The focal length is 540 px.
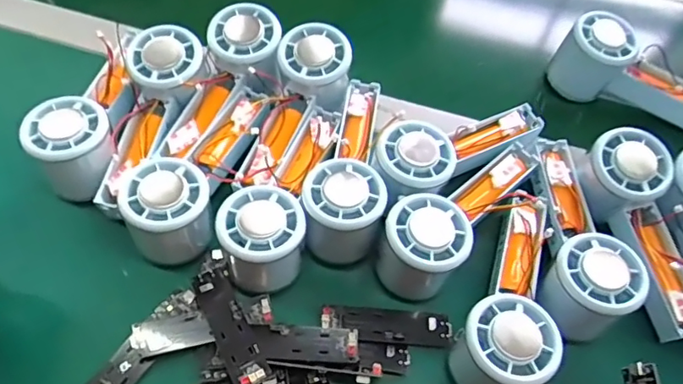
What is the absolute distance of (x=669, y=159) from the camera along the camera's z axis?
0.395 metres

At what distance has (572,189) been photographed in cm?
40.6

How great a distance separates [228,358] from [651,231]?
0.316 metres

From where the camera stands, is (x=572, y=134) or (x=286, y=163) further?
(x=572, y=134)

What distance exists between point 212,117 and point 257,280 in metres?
0.138

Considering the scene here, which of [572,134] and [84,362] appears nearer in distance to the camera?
[84,362]

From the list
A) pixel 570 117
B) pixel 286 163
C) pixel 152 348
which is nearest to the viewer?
pixel 152 348

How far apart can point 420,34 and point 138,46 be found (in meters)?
0.886

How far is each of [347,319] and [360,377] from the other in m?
0.045

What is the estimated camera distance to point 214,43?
0.435 meters

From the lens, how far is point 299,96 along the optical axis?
0.441 meters

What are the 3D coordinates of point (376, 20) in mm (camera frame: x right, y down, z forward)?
(78, -383, 1218)

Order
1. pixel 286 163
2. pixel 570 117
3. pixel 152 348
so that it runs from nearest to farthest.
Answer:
pixel 152 348 → pixel 286 163 → pixel 570 117

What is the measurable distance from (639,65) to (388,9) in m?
0.786

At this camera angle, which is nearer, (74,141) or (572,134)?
(74,141)

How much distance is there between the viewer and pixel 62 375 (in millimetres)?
360

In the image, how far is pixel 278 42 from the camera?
43.5 centimetres

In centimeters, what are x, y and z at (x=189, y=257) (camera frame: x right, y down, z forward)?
(-11.1, 4.8, 39.5)

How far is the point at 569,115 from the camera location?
1.771ft

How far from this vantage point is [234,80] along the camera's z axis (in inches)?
17.52

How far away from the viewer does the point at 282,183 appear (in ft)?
1.298

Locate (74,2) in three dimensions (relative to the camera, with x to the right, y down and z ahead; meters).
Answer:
(-0.290, -0.205, 0.596)

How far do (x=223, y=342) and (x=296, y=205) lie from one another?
10.2 cm
